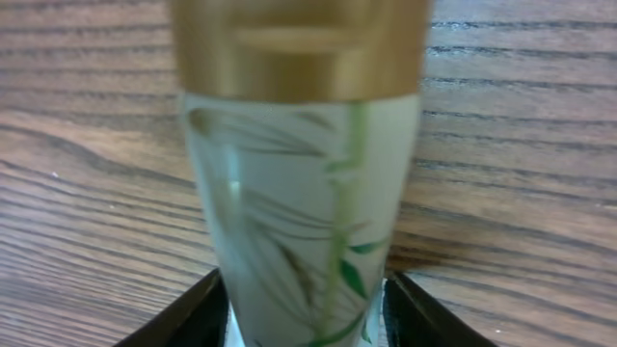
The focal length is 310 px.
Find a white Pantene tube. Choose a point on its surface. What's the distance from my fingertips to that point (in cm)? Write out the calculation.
Where the fingertips would meet: pixel (305, 287), depth ≈ 9.5 cm
White Pantene tube: pixel (299, 70), depth ≈ 7.5 cm
Forward = object depth - fingertip depth = 7.5 - 9.5 = -2.0 cm
Right of the fingertips ≈ -0.1 cm
Down from the fingertips ≈ -5.9 cm
Total distance = sqrt(forward^2 + right^2 + down^2) = sqrt((-2.0)^2 + (-0.1)^2 + (-5.9)^2) = 6.2 cm
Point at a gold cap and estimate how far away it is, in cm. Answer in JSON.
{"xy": [277, 51], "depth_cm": 7.5}
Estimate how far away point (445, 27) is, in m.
0.082
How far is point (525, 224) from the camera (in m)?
0.093
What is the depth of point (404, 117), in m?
0.085
